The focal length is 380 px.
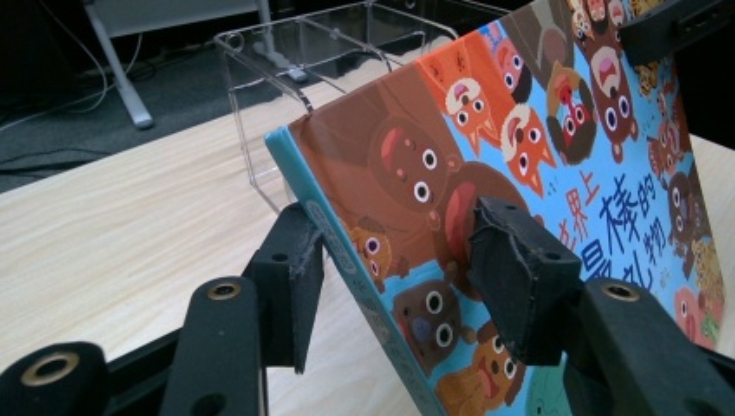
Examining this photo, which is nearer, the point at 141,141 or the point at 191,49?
the point at 141,141

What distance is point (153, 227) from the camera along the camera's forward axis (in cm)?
33.2

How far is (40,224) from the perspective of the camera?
1.088 feet

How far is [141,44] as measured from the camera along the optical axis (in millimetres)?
1938

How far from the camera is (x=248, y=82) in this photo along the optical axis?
304mm

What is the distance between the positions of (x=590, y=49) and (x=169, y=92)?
6.509 ft

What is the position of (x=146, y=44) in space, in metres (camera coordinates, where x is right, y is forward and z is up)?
(-1.179, 1.991, 0.876)

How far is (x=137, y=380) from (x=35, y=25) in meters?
1.726

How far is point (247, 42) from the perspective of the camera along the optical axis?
311 millimetres

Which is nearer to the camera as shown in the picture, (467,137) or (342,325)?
(467,137)

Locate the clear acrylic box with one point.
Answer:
[286,59]

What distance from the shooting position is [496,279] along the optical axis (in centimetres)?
8.6

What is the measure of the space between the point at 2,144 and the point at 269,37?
5.700ft

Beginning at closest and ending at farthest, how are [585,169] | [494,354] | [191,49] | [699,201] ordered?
[494,354]
[585,169]
[699,201]
[191,49]

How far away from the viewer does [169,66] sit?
6.525 ft

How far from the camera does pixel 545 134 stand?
0.147 meters

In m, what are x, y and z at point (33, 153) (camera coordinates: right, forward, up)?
(-1.257, 1.406, 0.207)

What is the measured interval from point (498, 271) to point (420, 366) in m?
0.030
